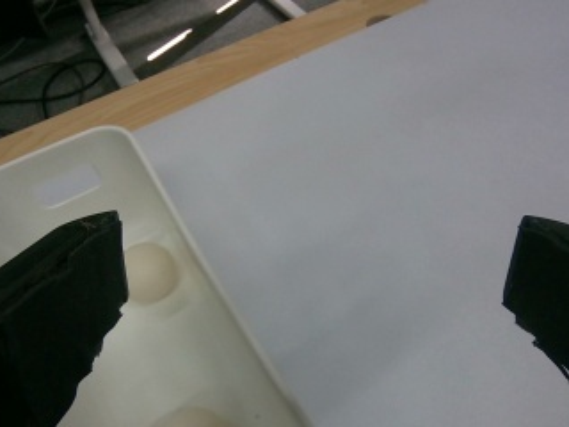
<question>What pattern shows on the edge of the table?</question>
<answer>Wood grain</answer>
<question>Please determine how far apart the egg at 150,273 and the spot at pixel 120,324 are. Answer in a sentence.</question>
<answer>distance from the egg at 150,273 to the spot at pixel 120,324 is roughly 1.8 in</answer>
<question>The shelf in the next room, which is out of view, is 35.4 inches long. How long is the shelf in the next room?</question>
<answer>The shelf in the next room is 35.4 inches long.</answer>
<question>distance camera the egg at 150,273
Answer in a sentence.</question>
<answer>From where the picture was taken, the egg at 150,273 is about 9.8 in away.</answer>
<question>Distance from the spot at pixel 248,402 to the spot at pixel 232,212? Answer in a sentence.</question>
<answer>The segment joining the spot at pixel 232,212 and the spot at pixel 248,402 has a length of 5.6 in.</answer>
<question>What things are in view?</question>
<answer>A white tray with two pale, rounded objects in it, a table with a pale covering, two dark gripper fingers, and some cables on the floor.</answer>
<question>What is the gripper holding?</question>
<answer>Nothing</answer>
